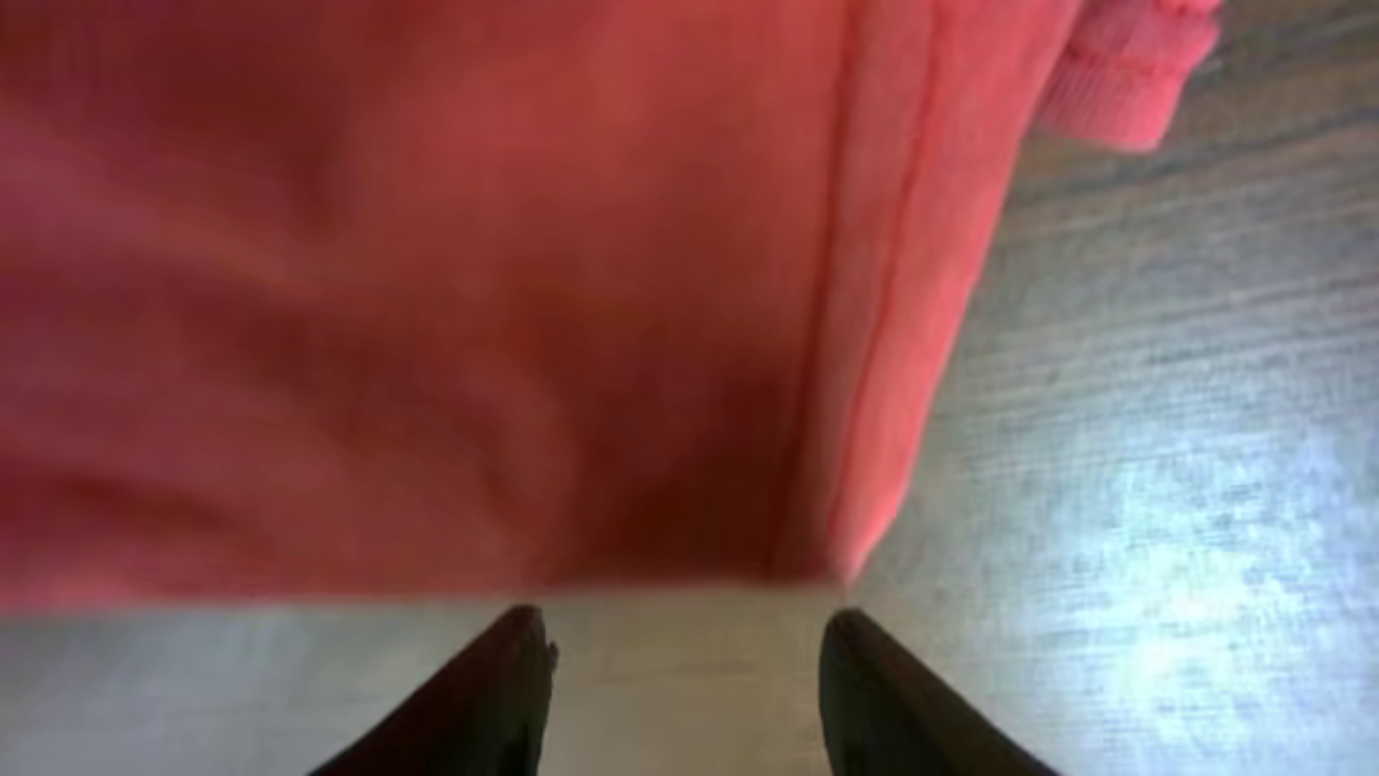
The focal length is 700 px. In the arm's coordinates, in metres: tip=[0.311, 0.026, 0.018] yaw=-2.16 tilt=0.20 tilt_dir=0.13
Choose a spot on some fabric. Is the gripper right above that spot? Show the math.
Fabric: at (490, 276)
Going straight down, the gripper lands at: (704, 546)
Gap right in the picture ≈ -0.035 m
Gap up in the picture ≈ 0.045 m
Picture right, in the arm's axes = (cos(yaw), sin(yaw)) = (cos(-2.16), sin(-2.16)) = (-0.556, -0.831)
Picture up, in the arm's axes = (-sin(yaw), cos(yaw)) = (0.831, -0.556)
Move = gap right × picture right + gap up × picture up = -0.035 × (-0.556, -0.831) + 0.045 × (0.831, -0.556) = (0.057, 0.004) m
Goal = tip + move = (0.311, 0.026) + (0.057, 0.004) = (0.368, 0.030) m
Distance to move = √(0.057² + 0.004²) = 0.057 m
Lined up (within 0.02 m)? 0.057 ≥ 0.02, so no
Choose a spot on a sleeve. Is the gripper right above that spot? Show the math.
Sleeve: at (1143, 42)
Going straight down, the gripper lands at: (704, 546)
Gap right in the picture ≈ 0.056 m
Gap up in the picture ≈ 0.078 m
Picture right, in the arm's axes = (cos(yaw), sin(yaw)) = (cos(-2.16), sin(-2.16)) = (-0.556, -0.831)
Picture up, in the arm's axes = (-sin(yaw), cos(yaw)) = (0.831, -0.556)
Move = gap right × picture right + gap up × picture up = 0.056 × (-0.556, -0.831) + 0.078 × (0.831, -0.556) = (0.034, -0.090) m
Goal = tip + move = (0.311, 0.026) + (0.034, -0.090) = (0.345, -0.064) m
Distance to move = √(0.034² + (-0.090)²) = 0.096 m
Lined up (within 0.02 m)? 0.096 ≥ 0.02, so no
